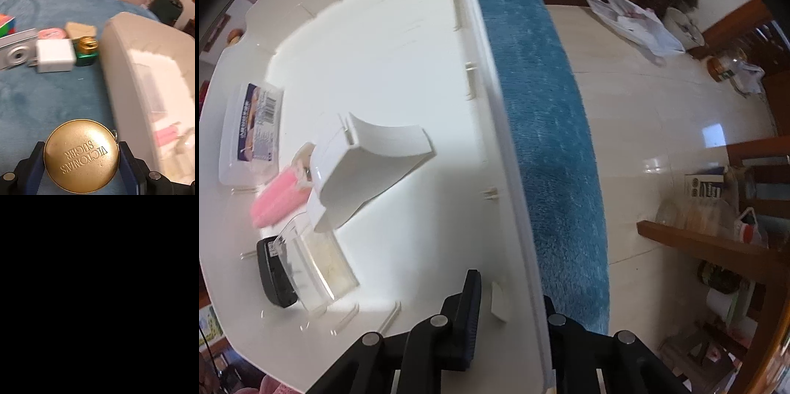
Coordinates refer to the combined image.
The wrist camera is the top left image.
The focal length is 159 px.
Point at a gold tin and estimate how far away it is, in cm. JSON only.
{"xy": [81, 156], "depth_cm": 9.9}
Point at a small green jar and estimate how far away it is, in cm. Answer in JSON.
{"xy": [86, 51], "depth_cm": 25.9}
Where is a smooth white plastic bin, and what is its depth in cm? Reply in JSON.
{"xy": [165, 87], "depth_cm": 30.9}
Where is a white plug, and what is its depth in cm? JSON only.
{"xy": [55, 55], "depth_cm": 24.0}
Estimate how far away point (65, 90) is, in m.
0.249
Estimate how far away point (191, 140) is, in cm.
24.8
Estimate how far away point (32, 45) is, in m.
0.237
